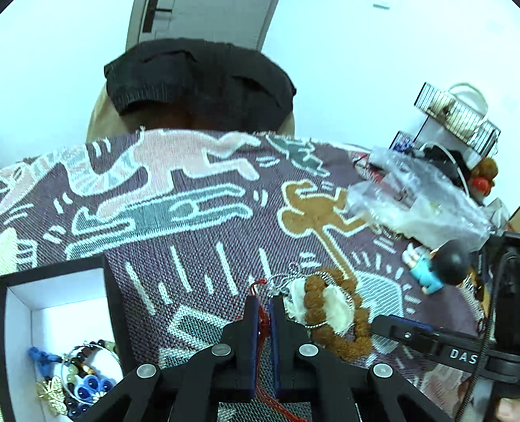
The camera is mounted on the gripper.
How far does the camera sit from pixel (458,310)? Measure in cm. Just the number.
26.5
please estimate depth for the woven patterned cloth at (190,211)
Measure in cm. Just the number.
27.6
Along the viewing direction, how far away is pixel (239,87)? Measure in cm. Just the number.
52.3
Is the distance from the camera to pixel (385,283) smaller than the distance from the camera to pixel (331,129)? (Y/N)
Y
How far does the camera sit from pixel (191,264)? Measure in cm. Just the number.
22.6
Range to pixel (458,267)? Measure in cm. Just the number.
23.4
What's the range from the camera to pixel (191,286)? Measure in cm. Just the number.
20.7
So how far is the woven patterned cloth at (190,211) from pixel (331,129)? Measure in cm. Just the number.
99.0
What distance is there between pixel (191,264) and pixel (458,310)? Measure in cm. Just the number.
40.4
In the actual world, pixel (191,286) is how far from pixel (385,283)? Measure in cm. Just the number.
23.7
